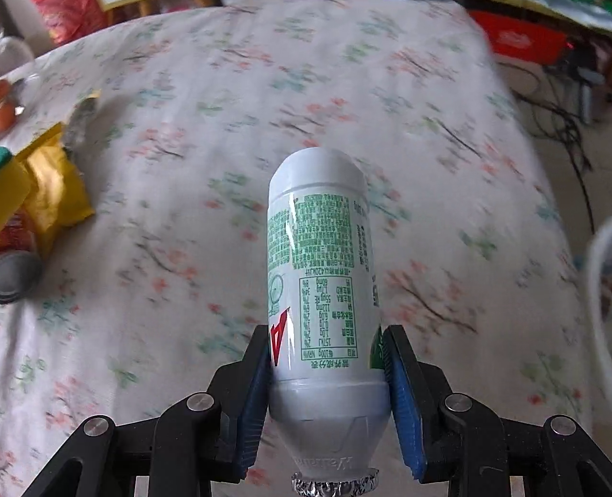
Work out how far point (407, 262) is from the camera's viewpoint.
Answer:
Approximately 17.5 cm.
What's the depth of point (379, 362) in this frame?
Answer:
9.4 cm, roughly.
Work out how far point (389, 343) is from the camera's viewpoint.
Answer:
Point (389, 343) sits about 9.9 cm away.
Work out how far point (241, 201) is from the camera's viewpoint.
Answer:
Its depth is about 20.4 cm.
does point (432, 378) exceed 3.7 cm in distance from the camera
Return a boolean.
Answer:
True
